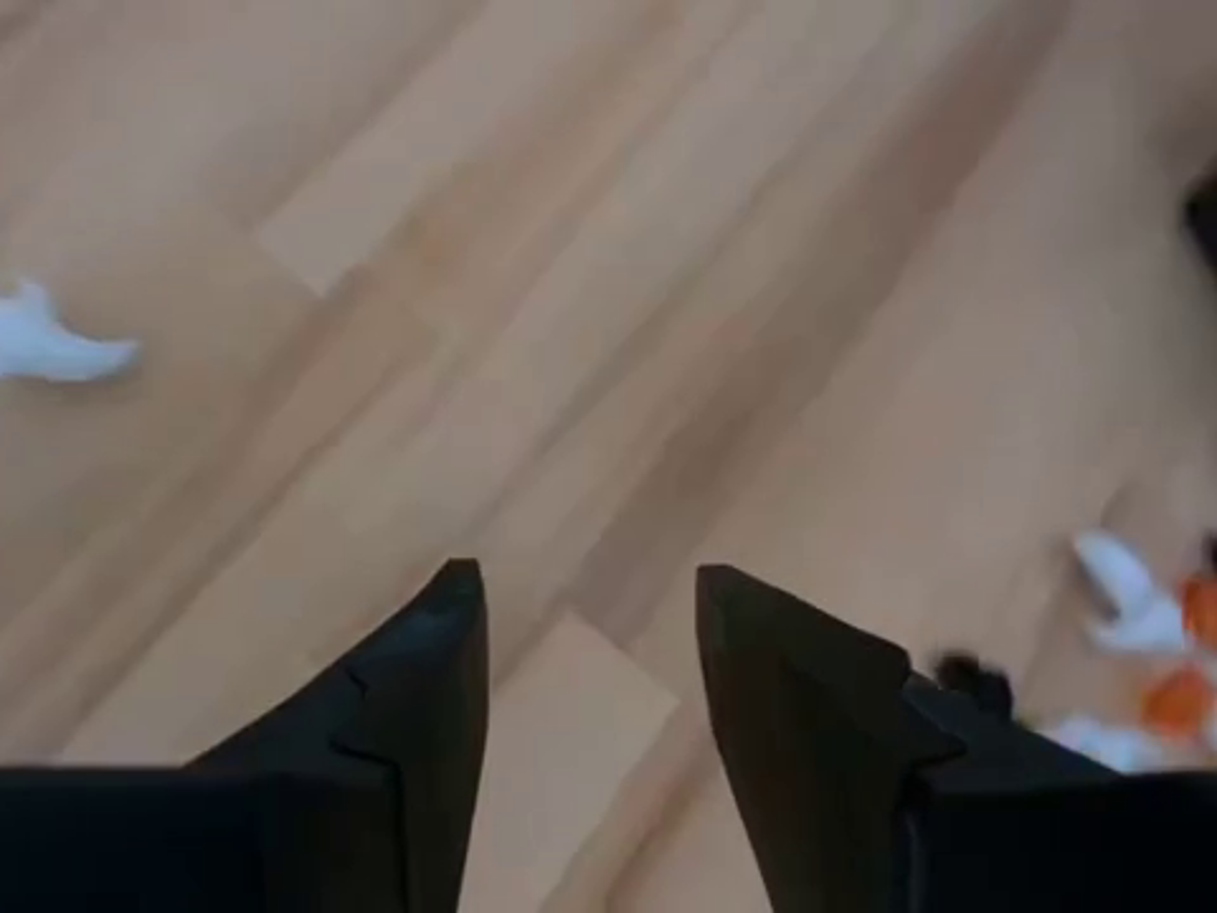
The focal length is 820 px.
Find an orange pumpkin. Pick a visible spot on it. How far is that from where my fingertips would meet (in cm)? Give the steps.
Where the fingertips would meet: pixel (614, 607), depth ≈ 11.0 cm
Orange pumpkin: pixel (1210, 597), depth ≈ 27.8 cm
Ahead = object depth - fingertip depth = 27.8 - 11.0 = 16.8 cm
Right of the fingertips ≈ 22.0 cm
Down from the fingertips ≈ 2.7 cm
Straight-line distance = √(ahead² + right² + down²) = √(16.8² + 22.0² + 2.7²) = 27.8 cm
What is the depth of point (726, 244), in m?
0.238
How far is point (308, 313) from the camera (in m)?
0.200
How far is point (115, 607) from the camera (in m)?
0.182
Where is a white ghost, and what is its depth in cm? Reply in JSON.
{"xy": [21, 343], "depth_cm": 17.3}
